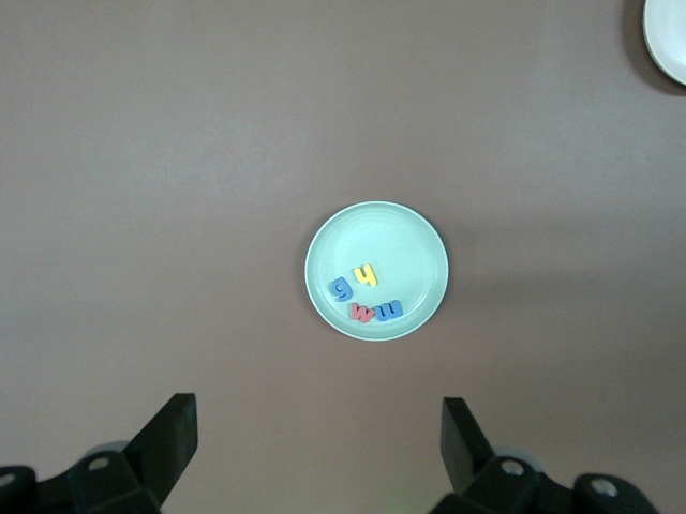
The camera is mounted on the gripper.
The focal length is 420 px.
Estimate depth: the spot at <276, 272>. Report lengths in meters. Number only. 0.611
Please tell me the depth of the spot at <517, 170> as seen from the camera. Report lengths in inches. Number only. 22.9
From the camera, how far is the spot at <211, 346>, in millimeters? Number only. 632
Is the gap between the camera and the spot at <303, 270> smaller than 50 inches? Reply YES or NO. YES
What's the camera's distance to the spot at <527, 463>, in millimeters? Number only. 107
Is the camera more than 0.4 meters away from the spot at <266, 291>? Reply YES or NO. YES
